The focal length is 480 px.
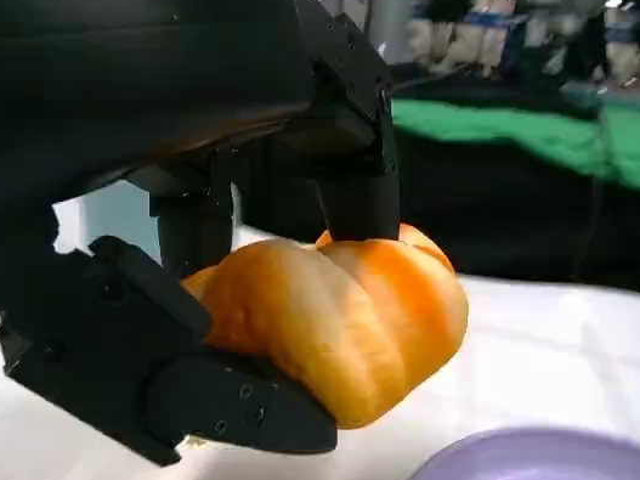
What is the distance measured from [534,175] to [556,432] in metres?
0.422

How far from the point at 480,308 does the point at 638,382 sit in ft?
0.376

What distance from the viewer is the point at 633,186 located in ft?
1.800

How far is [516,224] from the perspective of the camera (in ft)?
1.930

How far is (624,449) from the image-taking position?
21.0 cm

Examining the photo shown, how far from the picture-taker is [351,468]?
0.221 m

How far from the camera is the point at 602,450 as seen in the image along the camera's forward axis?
0.695ft

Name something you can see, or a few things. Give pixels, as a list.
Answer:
- bread (341, 321)

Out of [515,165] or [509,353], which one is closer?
[509,353]

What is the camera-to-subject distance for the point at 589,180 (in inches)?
22.00

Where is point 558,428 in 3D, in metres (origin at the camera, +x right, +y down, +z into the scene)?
(0.108, 0.086, 0.216)

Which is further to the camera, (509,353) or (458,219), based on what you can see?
(458,219)

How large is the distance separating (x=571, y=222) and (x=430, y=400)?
40.5 cm

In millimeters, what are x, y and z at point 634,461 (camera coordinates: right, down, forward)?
(139, 98, 208)

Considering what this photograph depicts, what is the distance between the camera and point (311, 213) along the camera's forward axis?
542 millimetres

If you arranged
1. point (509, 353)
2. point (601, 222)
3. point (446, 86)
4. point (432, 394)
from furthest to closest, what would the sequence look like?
point (446, 86) > point (601, 222) > point (509, 353) > point (432, 394)

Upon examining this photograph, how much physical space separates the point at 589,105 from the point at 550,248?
434mm

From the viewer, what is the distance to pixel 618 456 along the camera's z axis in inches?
8.28
